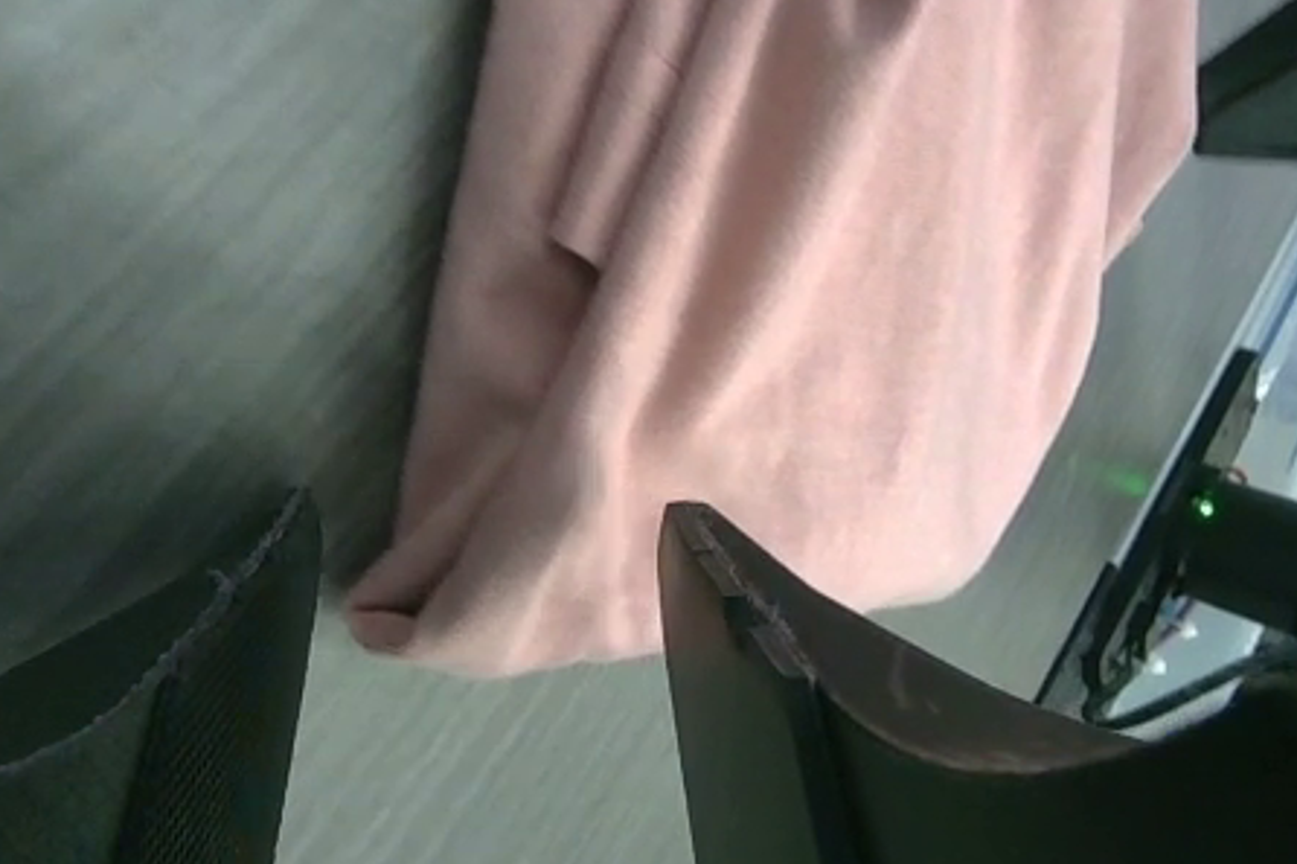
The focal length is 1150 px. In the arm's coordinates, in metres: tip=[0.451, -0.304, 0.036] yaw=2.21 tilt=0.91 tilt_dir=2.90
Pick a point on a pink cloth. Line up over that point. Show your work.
Pink cloth: pixel (836, 100)
Going straight down, the gripper lands at: (459, 495)
Offset right in the picture ≈ 0.037 m
Offset up in the picture ≈ 0.051 m
Picture right, in the arm's axes = (cos(yaw), sin(yaw)) = (cos(2.21), sin(2.21)) = (-0.597, 0.803)
Picture up, in the arm's axes = (-sin(yaw), cos(yaw)) = (-0.803, -0.597)
Move = offset right * picture right + offset up * picture up = 0.037 * (-0.597, 0.803) + 0.051 * (-0.803, -0.597) = (-0.063, -0.001) m
New position = tip + move = (0.451, -0.304) + (-0.063, -0.001) = (0.388, -0.305) m
Length of the move = sqrt((-0.063)^2 + (-0.001)^2) = 0.063 m
Lined up before moving (within 0.02 m)? 0.063 >= 0.02, so no
